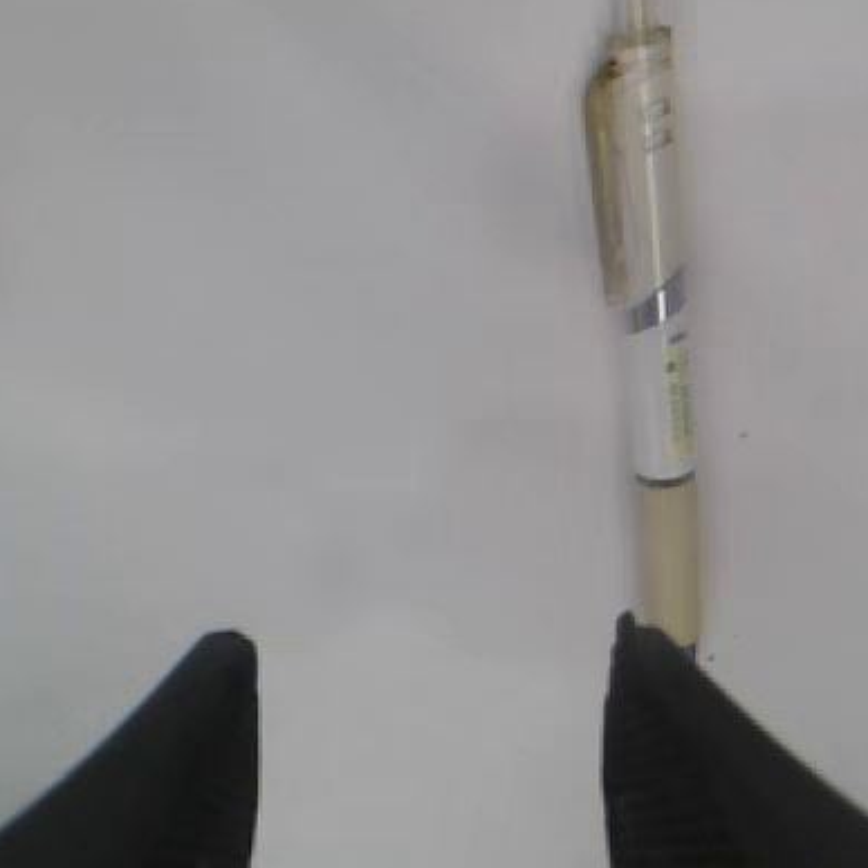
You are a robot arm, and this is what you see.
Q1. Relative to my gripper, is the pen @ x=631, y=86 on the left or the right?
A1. Right.

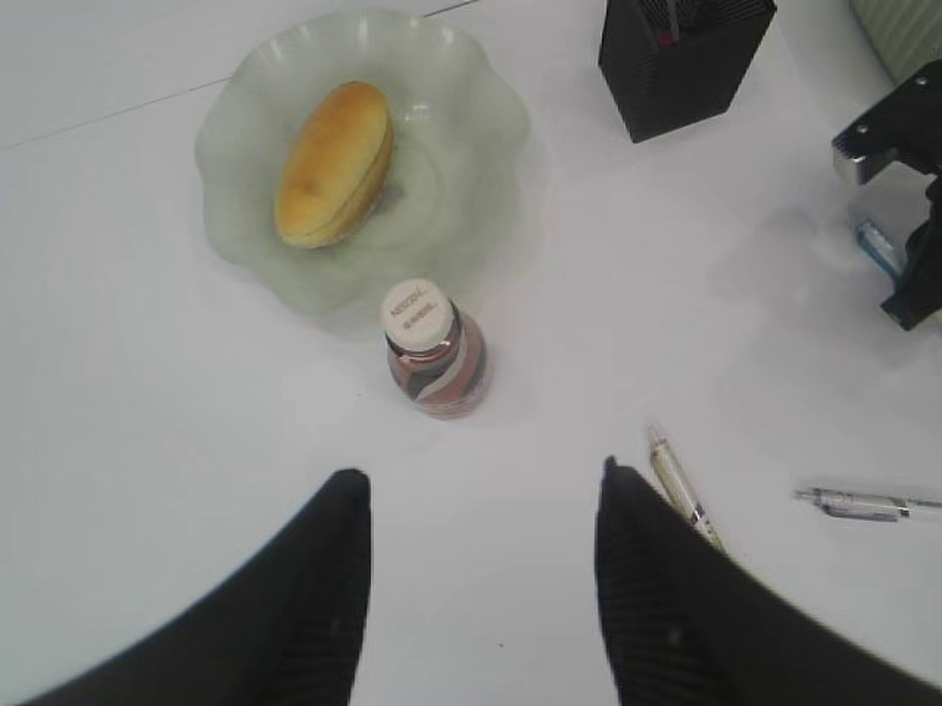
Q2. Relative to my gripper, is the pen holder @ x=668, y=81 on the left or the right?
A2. Right.

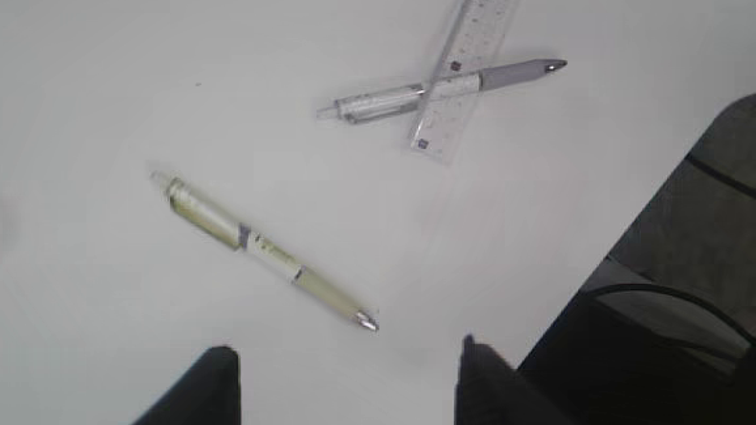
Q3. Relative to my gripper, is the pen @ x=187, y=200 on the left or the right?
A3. Left.

